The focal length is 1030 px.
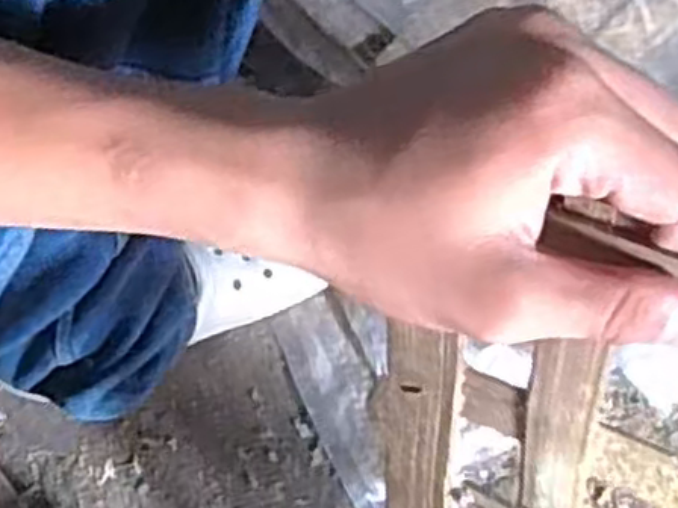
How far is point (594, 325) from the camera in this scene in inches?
10.37

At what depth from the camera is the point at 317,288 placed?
73.4 centimetres

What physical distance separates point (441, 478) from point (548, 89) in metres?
0.188

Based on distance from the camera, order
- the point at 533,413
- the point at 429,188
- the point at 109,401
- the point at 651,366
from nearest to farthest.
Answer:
the point at 429,188, the point at 533,413, the point at 651,366, the point at 109,401

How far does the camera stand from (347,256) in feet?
0.865

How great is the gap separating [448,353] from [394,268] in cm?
8.4

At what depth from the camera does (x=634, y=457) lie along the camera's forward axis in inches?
12.84

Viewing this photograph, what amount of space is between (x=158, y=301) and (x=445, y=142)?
0.393m

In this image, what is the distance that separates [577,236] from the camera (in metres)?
0.279

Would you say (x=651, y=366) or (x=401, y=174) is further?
(x=651, y=366)

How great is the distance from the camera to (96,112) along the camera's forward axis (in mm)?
261

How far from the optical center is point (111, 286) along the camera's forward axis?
571mm

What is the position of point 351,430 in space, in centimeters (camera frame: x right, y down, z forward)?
(0.9, 12.3, 72.2)

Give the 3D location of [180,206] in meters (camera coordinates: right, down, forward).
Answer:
(-0.041, -0.012, 0.266)

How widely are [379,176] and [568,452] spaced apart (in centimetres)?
13.6

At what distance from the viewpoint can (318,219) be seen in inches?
10.33

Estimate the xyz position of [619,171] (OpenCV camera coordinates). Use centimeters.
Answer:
(6.8, -2.0, 25.5)

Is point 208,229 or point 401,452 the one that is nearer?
point 208,229

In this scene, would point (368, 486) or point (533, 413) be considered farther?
point (368, 486)

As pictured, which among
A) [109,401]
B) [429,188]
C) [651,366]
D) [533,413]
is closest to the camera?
[429,188]

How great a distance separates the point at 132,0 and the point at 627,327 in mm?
183

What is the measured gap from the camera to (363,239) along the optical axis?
26.0 cm

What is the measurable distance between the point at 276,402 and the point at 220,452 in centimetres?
5.3
